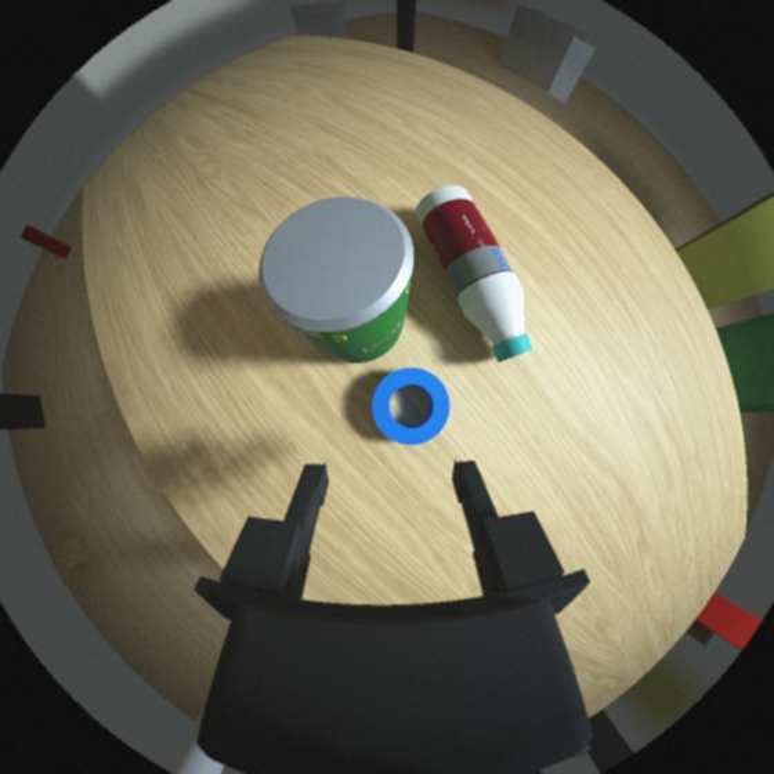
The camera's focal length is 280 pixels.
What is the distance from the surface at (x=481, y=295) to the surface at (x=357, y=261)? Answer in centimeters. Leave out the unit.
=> 10
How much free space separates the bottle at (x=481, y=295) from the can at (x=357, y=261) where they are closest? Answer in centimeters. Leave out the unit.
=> 4
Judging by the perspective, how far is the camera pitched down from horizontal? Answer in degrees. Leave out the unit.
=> 87
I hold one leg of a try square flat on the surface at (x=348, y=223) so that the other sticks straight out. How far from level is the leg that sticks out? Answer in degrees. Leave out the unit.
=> 90
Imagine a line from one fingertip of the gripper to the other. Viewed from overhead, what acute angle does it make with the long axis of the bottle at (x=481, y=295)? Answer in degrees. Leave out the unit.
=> 71
